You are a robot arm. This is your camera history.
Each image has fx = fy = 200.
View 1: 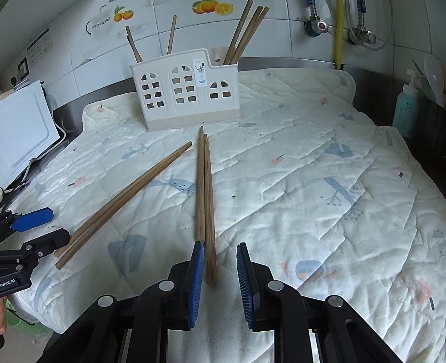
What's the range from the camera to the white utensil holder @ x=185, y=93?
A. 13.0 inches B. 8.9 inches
A. 13.0 inches
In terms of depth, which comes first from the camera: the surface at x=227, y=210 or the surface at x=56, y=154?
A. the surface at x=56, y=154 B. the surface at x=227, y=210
B. the surface at x=227, y=210
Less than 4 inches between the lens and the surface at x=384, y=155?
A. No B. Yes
A. No
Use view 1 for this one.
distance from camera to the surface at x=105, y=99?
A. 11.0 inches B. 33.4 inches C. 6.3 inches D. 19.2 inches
D. 19.2 inches
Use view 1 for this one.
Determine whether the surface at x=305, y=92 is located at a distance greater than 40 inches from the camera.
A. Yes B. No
B. No
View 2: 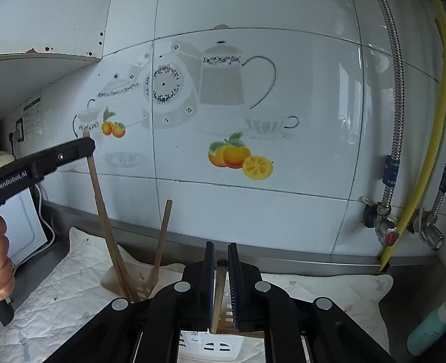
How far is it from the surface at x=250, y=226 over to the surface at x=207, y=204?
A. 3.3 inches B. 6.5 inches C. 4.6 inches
A. 3.3 inches
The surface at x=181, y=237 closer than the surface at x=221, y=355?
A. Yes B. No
B. No
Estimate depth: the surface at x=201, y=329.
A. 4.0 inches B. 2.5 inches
B. 2.5 inches
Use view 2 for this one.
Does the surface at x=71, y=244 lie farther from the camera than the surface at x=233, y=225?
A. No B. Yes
B. Yes
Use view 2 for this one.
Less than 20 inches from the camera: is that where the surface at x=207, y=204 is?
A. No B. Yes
B. Yes
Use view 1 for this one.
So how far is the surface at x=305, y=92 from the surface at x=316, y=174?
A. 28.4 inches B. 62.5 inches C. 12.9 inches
C. 12.9 inches
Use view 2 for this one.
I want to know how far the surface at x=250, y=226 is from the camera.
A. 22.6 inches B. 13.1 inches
B. 13.1 inches
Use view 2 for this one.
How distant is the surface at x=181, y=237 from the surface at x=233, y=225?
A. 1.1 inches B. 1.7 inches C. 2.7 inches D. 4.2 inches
D. 4.2 inches
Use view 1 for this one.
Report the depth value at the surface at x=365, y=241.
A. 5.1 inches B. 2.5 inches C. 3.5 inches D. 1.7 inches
A. 5.1 inches
